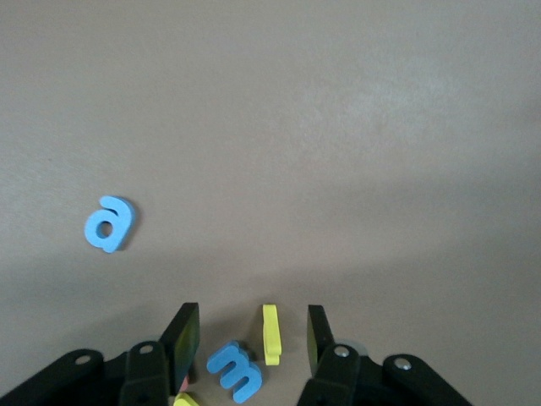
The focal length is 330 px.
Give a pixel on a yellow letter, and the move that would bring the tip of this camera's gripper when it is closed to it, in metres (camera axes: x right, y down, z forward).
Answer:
[270,336], offset (0.009, 0.019, 0.040)

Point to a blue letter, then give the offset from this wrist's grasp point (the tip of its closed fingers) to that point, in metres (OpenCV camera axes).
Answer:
(236, 370), offset (-0.014, 0.045, 0.050)

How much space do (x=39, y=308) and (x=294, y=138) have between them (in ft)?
0.651

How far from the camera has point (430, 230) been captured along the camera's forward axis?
9.06 inches

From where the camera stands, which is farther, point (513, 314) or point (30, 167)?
point (513, 314)

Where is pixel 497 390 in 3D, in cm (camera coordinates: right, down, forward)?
(16.5, 13.5, 24.0)

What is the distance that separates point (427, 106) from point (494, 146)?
0.191 feet

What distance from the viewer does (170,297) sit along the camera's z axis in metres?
0.216

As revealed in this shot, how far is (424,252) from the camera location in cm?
23.0

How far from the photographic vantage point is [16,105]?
20.2 cm

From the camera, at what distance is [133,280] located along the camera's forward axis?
0.213m

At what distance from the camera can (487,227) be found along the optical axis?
23.4 centimetres

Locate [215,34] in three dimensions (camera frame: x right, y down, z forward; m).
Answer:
(-0.038, -0.112, 0.211)

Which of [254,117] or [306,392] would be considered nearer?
[306,392]

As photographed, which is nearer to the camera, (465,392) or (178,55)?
(178,55)

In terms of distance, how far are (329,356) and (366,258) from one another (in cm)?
12.4

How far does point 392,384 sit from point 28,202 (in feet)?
0.740

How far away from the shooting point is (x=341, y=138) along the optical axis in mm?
222

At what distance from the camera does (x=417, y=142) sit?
0.744 feet
